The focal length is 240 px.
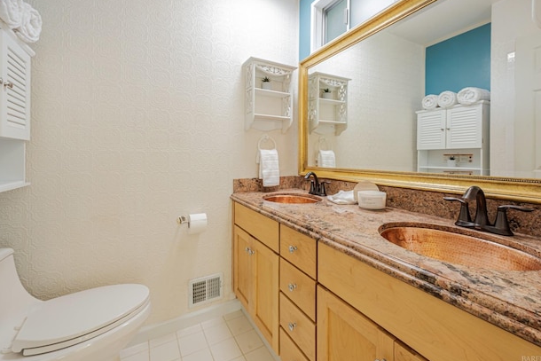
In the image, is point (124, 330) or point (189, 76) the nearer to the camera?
point (124, 330)

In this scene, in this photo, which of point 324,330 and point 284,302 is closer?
point 324,330

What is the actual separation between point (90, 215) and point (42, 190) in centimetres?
25

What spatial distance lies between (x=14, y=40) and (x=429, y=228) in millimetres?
1859

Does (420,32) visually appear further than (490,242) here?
Yes

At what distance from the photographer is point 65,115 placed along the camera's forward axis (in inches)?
50.3

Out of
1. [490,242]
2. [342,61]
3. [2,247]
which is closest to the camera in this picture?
[490,242]

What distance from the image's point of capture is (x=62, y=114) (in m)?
1.27

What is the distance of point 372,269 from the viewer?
0.67m

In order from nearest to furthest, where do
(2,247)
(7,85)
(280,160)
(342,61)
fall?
(7,85), (2,247), (342,61), (280,160)

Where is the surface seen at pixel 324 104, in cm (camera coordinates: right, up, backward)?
(38, 54, -172)

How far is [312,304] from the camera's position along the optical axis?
92cm

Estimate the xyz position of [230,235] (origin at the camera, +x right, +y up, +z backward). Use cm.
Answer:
(-29, -40, -176)

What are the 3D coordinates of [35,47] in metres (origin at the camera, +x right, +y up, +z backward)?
(-1.19, 0.67, -1.22)

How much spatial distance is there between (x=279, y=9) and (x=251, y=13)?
0.88ft

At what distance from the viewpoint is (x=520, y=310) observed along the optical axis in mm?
403

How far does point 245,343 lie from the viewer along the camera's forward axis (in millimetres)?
1472

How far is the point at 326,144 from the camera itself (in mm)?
1749

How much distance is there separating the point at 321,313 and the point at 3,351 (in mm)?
1135

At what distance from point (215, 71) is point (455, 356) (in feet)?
5.78

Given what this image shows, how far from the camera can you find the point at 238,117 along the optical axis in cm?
174

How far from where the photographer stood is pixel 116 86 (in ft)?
4.56

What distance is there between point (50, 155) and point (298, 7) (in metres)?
1.99
